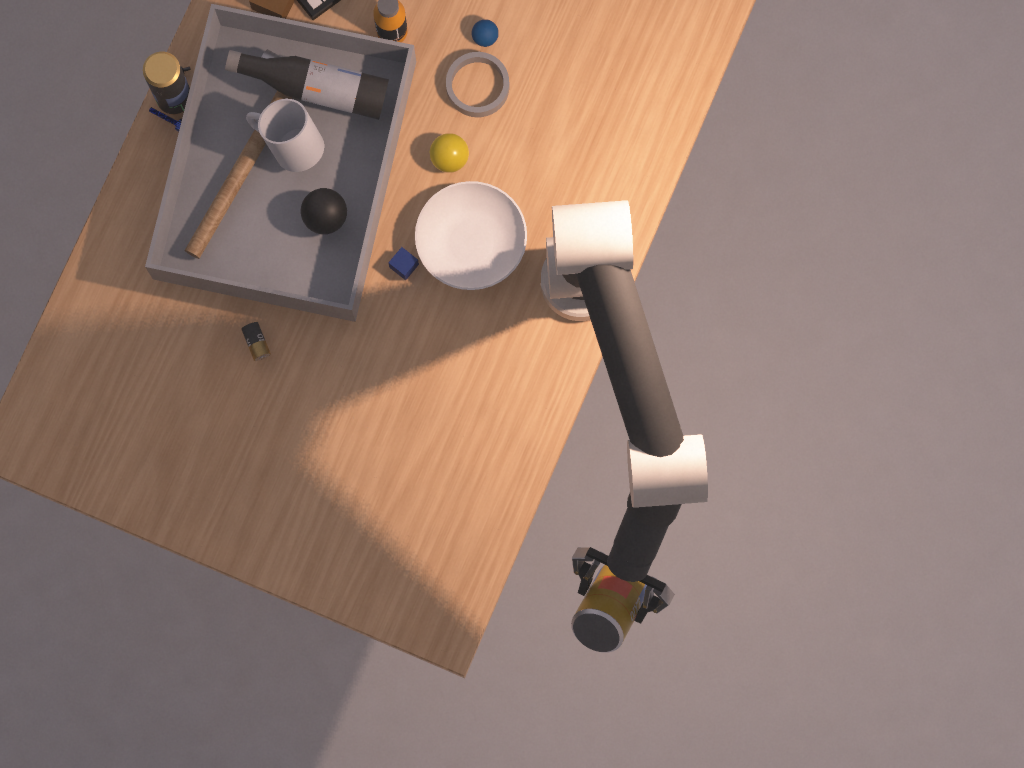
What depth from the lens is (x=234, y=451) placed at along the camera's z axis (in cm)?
348.8

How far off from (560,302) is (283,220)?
0.42 meters

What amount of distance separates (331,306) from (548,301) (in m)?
0.31

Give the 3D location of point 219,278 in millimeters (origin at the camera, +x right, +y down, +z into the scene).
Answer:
(-413, -149, 3460)

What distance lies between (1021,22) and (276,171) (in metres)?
1.65

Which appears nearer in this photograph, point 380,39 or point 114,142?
point 380,39

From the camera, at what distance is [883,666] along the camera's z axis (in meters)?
4.31

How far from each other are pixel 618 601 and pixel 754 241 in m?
1.35

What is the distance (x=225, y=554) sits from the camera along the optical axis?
3.46 meters

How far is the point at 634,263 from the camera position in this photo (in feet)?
11.61

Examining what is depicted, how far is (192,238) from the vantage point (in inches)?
138.76

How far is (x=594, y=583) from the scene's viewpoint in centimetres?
329.9

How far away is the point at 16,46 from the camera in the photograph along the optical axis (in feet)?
14.90

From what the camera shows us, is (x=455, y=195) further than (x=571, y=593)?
No

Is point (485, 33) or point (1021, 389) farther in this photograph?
point (1021, 389)

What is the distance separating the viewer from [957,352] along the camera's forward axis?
4.42m

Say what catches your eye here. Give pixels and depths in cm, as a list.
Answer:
- mug [289,134]: 355.6 cm

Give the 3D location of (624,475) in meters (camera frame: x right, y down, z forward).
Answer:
(0.201, 0.163, 4.378)
